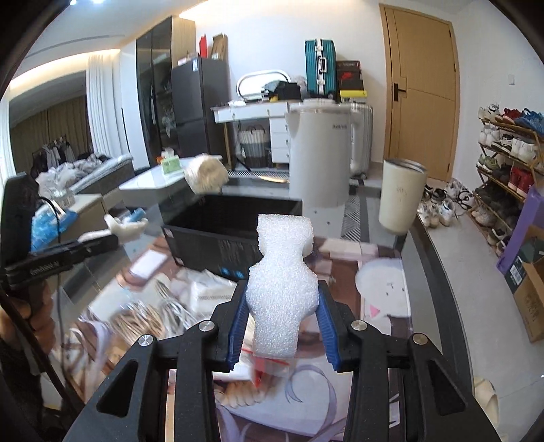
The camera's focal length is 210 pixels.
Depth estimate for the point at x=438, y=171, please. About 1.910 m from the camera.
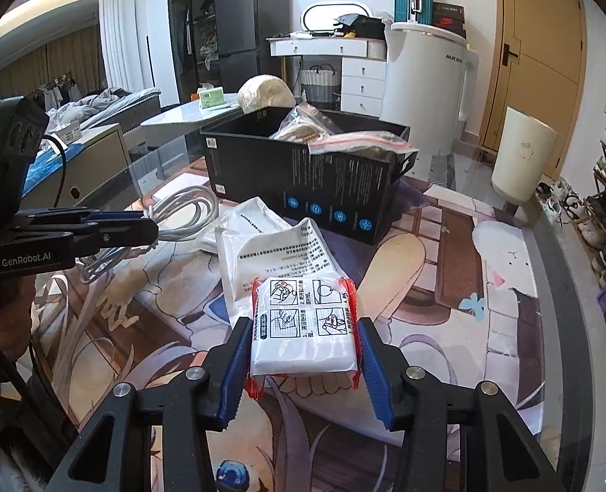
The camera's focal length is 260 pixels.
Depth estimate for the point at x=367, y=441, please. About 0.099 m from the camera.
